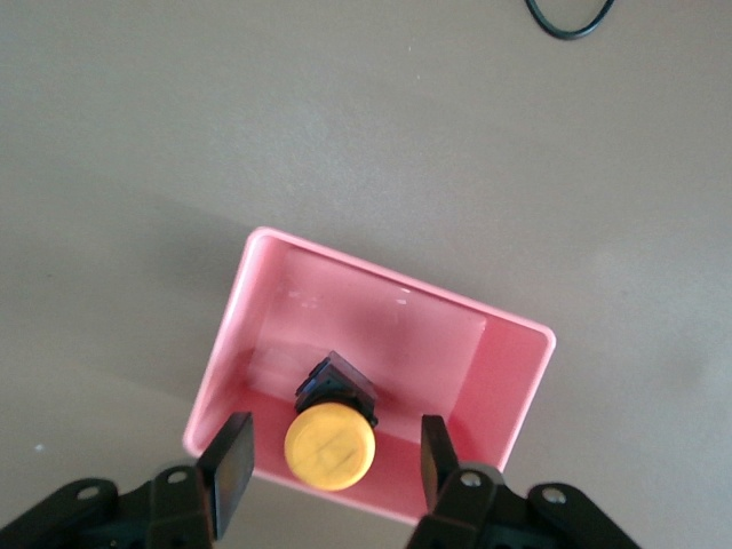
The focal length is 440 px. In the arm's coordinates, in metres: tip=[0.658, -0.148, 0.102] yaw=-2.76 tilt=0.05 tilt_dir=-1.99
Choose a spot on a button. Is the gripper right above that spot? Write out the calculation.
Button: pixel (329, 446)
Going straight down, the gripper lands at: (340, 407)
Error right in the picture ≈ -0.005 m
Error up in the picture ≈ -0.015 m
Picture right, in the arm's axes = (cos(yaw), sin(yaw)) = (cos(-2.76), sin(-2.76)) = (-0.928, -0.372)
Picture up, in the arm's axes = (-sin(yaw), cos(yaw)) = (0.372, -0.928)
Move = error right × picture right + error up × picture up = -0.005 × (-0.928, -0.372) + (-0.015) × (0.372, -0.928) = (-0.001, 0.016) m
Goal = tip + move = (0.658, -0.148) + (-0.001, 0.016) = (0.657, -0.132) m
Distance to move = √((-0.001)² + 0.016²) = 0.016 m
Lined up (within 0.02 m)? 0.016 < 0.02, so yes
